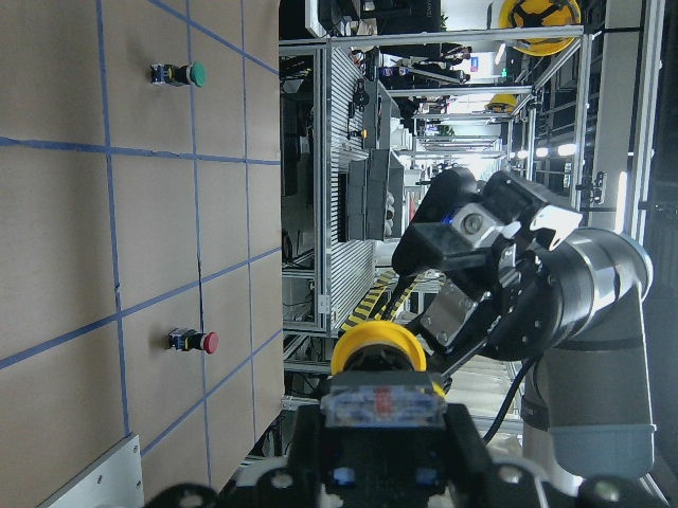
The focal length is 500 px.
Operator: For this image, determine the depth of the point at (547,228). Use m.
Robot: 0.285 m
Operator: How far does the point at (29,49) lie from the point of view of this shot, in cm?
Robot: 54.6 cm
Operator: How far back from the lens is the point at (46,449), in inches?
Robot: 23.7 in
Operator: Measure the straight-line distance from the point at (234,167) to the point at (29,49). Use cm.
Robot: 54.9 cm
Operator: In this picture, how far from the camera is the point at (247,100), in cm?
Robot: 112.0 cm
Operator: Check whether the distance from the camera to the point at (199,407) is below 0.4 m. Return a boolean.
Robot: false
